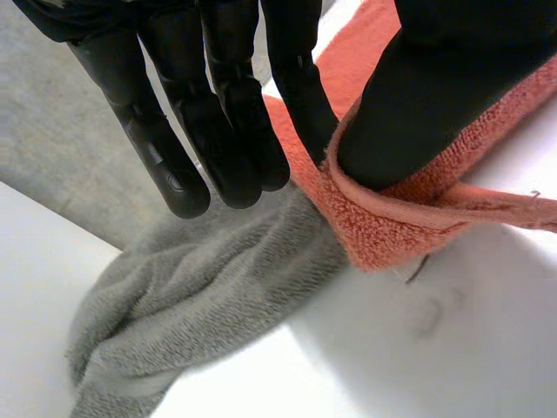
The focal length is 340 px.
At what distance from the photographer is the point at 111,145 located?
1.955 feet

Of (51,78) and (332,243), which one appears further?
(51,78)

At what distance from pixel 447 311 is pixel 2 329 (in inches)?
15.81

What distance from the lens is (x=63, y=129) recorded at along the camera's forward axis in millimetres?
564

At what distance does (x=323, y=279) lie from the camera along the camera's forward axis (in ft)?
0.61

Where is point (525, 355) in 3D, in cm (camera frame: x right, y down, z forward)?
(8.5, 5.0, 11.7)

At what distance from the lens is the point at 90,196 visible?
2.002 feet

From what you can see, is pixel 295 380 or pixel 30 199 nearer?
pixel 295 380

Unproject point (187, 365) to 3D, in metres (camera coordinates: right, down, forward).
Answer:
(-0.061, 0.102, 0.225)

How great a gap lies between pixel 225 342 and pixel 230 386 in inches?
0.98

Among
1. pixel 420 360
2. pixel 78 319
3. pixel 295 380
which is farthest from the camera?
pixel 78 319

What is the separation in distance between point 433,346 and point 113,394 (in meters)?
0.23

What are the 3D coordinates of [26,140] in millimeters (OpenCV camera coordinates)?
(-413, -116, 552)

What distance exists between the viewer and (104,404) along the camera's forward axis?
244 mm

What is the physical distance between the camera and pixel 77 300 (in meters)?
0.44

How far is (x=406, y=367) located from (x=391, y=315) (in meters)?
0.02

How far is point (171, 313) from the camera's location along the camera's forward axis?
0.27 m

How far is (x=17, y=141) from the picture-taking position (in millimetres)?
549

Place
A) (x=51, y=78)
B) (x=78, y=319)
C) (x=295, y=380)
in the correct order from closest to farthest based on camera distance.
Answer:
(x=295, y=380) → (x=78, y=319) → (x=51, y=78)

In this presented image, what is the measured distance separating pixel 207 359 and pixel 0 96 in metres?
0.56

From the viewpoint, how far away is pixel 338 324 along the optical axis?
0.17 metres

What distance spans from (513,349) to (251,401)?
4.94 inches
